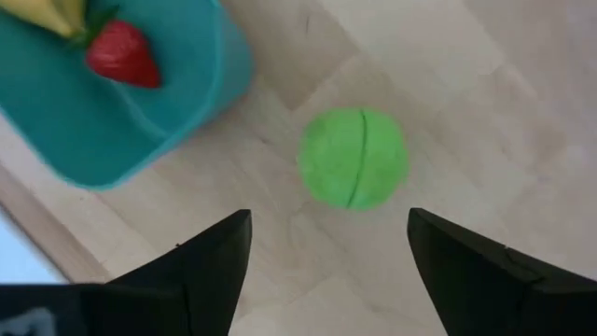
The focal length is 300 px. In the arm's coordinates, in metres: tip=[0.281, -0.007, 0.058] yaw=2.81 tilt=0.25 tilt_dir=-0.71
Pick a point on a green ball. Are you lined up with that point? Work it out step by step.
Green ball: pixel (353, 158)
Going straight down, the gripper lands at: (335, 197)
Gap right in the image ≈ 0.006 m
Gap up in the image ≈ 0.018 m
Image right, in the arm's axes = (cos(yaw), sin(yaw)) = (cos(2.81), sin(2.81)) = (-0.946, 0.326)
Image up, in the arm's axes = (-sin(yaw), cos(yaw)) = (-0.326, -0.946)
Move = gap right · image right + gap up · image up = 0.006 · (-0.946, 0.326) + 0.018 · (-0.326, -0.946) = (-0.012, -0.015) m
Goal = tip + move = (0.281, -0.007) + (-0.012, -0.015) = (0.269, -0.022) m
Distance to move = √((-0.012)² + (-0.015)²) = 0.019 m
Lined up (within 0.02 m)? 0.019 < 0.02, so yes
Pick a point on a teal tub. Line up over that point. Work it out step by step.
Teal tub: pixel (111, 111)
Going straight down, the gripper lands at: (335, 197)
Gap right in the image ≈ -0.131 m
Gap up in the image ≈ 0.033 m
Image right, in the arm's axes = (cos(yaw), sin(yaw)) = (cos(2.81), sin(2.81)) = (-0.946, 0.326)
Image up, in the arm's axes = (-sin(yaw), cos(yaw)) = (-0.326, -0.946)
Move = gap right · image right + gap up · image up = -0.131 · (-0.946, 0.326) + 0.033 · (-0.326, -0.946) = (0.113, -0.074) m
Goal = tip + move = (0.281, -0.007) + (0.113, -0.074) = (0.394, -0.081) m
Distance to move = √(0.113² + (-0.074)²) = 0.135 m
Lined up to begin with (within 0.02 m)? 0.135 ≥ 0.02, so no
